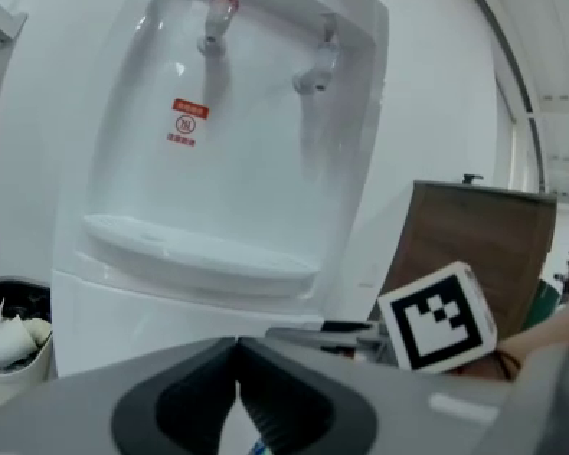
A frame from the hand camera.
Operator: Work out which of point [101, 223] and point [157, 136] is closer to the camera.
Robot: Going with point [101, 223].
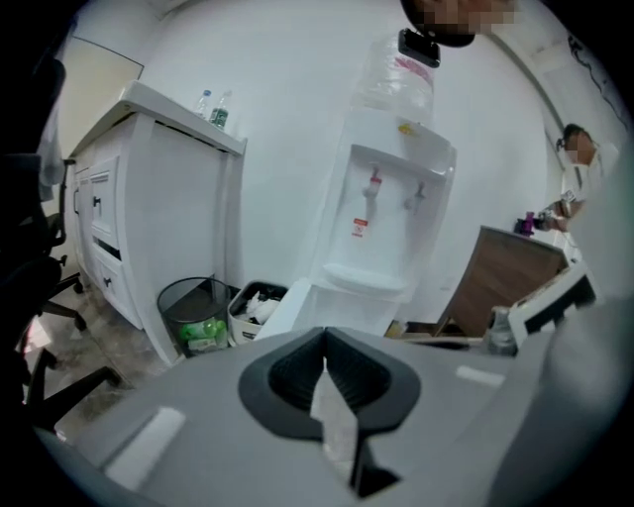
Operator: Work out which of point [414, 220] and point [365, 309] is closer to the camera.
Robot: Going with point [414, 220].
